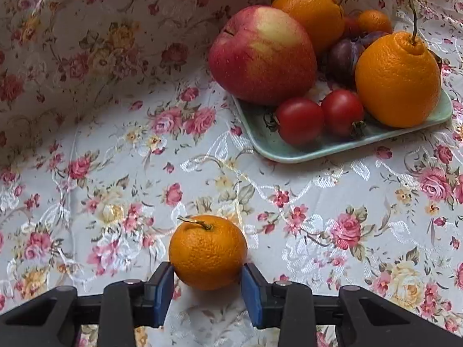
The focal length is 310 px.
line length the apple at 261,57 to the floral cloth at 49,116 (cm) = 21
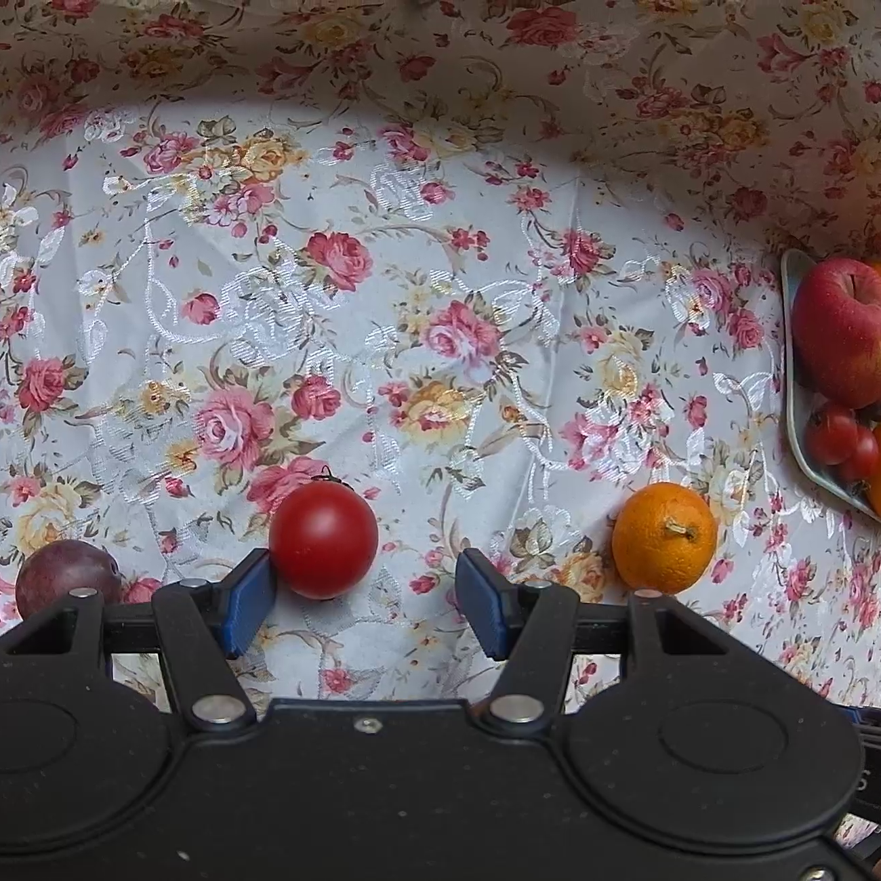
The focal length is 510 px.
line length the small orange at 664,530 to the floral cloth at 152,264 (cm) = 21
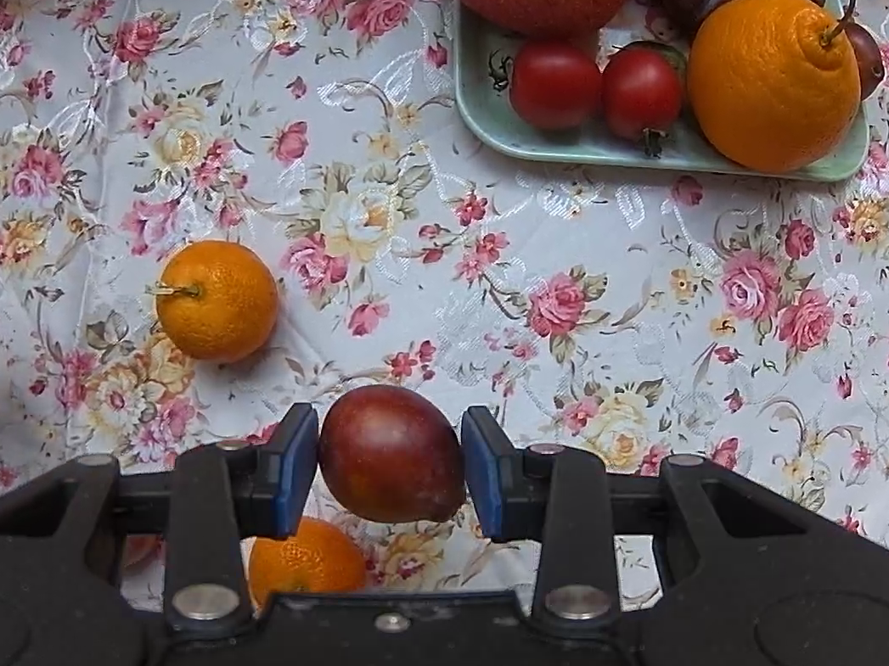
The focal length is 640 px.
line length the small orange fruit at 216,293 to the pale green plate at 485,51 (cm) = 13
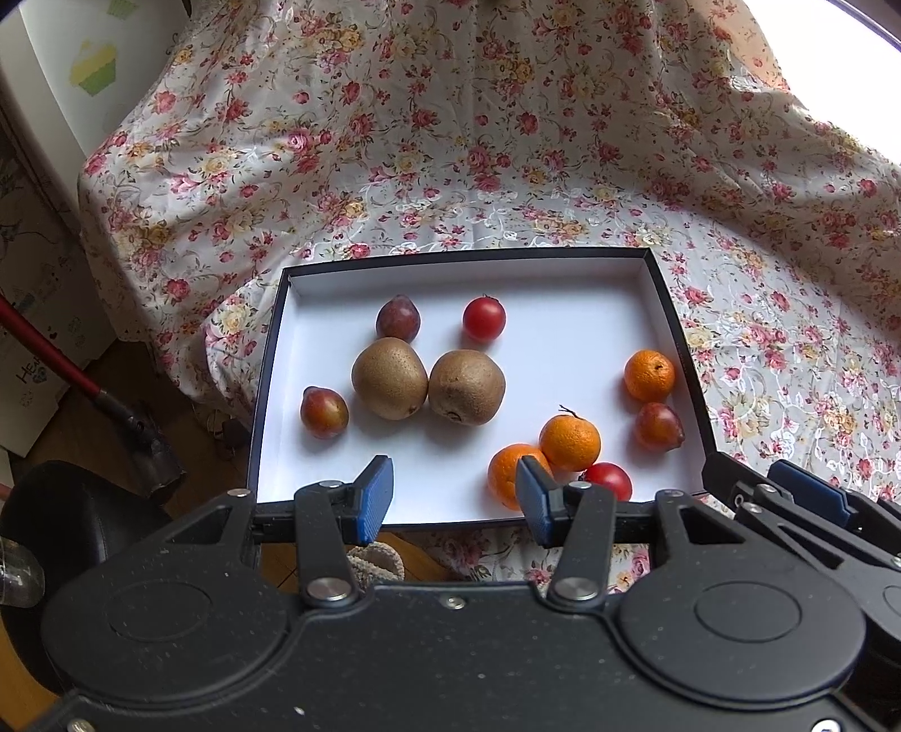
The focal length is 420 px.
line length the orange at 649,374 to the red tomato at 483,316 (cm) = 13
